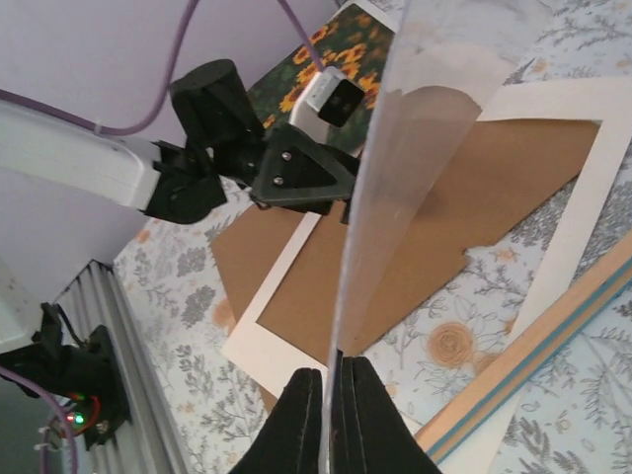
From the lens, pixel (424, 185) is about forty-six centimetres away.
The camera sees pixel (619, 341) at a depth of twenty-nine centimetres.
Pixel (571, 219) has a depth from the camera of thirty-five centimetres.
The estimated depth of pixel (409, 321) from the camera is thirty-eight centimetres.
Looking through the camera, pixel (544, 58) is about forty-six centimetres away.
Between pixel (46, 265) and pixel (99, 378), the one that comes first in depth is pixel (99, 378).
